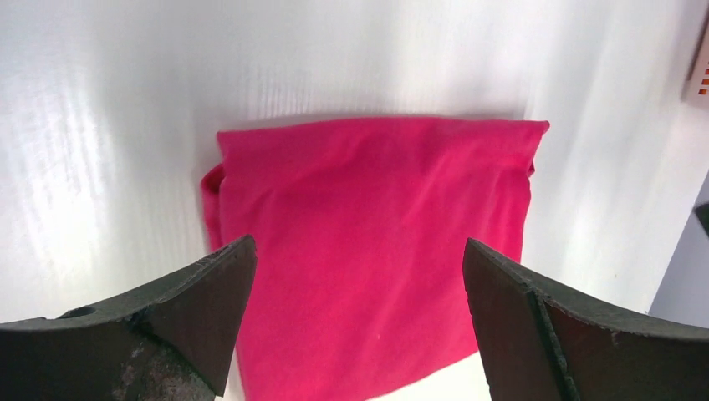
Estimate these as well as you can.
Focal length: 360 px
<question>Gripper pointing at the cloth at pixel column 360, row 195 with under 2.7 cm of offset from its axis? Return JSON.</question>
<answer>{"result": false}</answer>
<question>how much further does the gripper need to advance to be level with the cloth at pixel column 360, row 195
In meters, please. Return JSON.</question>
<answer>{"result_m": 0.071}</answer>
